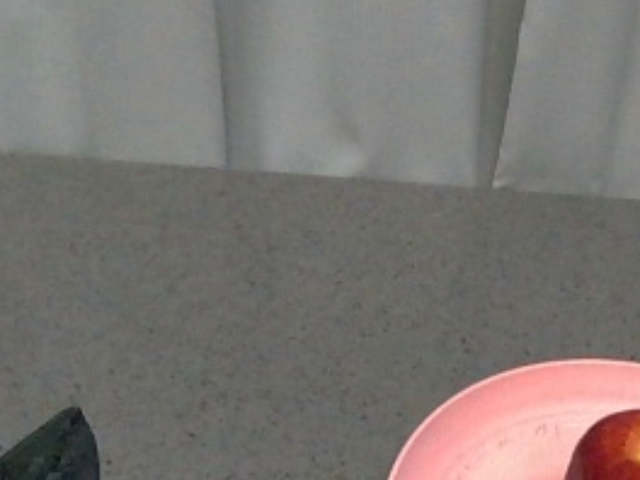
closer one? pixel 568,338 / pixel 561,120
pixel 568,338

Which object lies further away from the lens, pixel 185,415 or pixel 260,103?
pixel 260,103

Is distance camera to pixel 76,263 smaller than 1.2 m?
yes

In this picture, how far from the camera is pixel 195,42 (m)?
0.698

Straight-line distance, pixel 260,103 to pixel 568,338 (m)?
0.294

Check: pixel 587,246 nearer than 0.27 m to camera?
no

